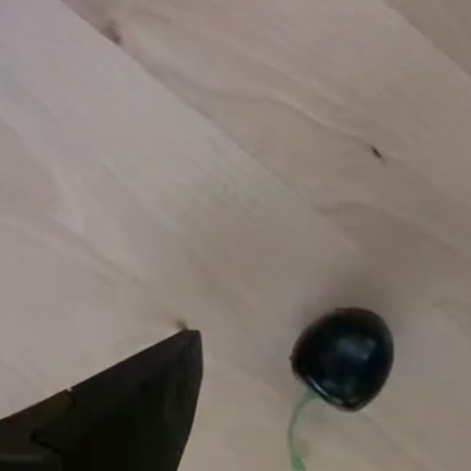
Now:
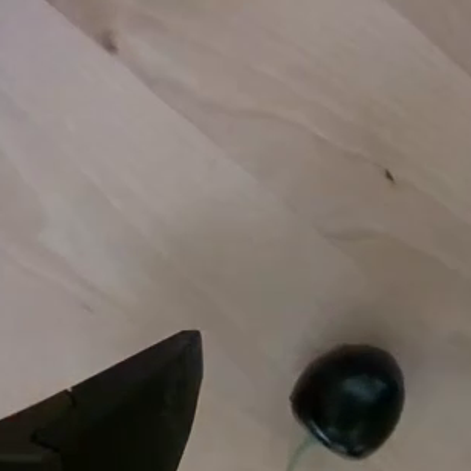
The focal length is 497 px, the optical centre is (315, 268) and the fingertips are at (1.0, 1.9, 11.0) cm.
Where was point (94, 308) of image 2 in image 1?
[112, 282]
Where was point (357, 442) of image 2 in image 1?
[351, 395]
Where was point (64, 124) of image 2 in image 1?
[76, 112]
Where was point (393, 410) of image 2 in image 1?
[384, 366]
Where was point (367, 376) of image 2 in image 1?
[359, 336]
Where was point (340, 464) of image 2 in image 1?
[337, 415]
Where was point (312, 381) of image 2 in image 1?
[310, 342]
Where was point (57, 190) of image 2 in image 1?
[72, 174]
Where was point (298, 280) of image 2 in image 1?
[296, 251]
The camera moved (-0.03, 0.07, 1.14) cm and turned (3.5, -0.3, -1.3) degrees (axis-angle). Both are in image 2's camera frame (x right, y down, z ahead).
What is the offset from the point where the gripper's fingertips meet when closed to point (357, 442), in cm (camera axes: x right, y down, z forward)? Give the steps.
Same point in image 1: (351, 395)
Lens distortion: small, but the point shifts too little to triangulate reliably
Depth ≈ 10.6 cm
Right of the camera = (x - centre x) * depth / focal length = (357 - 315) * 10.6 / 497 = 0.9 cm
Down from the camera = (y - centre y) * depth / focal length = (442 - 268) * 10.6 / 497 = 3.7 cm
Offset = (right, down, depth) - fingertips = (0.9, 3.7, 10.6) - (1.0, 1.9, 11.0) = (-0.1, 1.8, -0.4) cm
Between the fingers? maybe
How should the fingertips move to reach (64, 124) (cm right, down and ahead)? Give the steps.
Same point in image 1: (76, 112)
Lens distortion: small
Without the rotation = (76, 112) rotated by (-3.5, 0.3, 1.3) degrees = (86, 140)
Parallax in x = 86 - 64 = 22 px
Pixels from centre = 86 - 315 = -229 px
Depth = (focal length * move right - pixels from centre * move ahead) / parallax = (497 * (-0.03) - (-229) * 1.14) / 22 = (-14.91 - (-261.06)) / 22 = 246.15 / 22 = 11.2 cm
Right of the camera = (x - centre x) * depth / focal length = (64 - 315) * 11.2 / 497 = -5.7 cm
Down from the camera = (y - centre y) * depth / focal length = (124 - 268) * 11.2 / 497 = -3.2 cm
Offset = (right, down, depth) - fingertips = (-5.7, -3.2, 11.2) - (1.0, 1.9, 11.0) = (-6.7, -5.1, 0.2) cm
Between the fingers? no
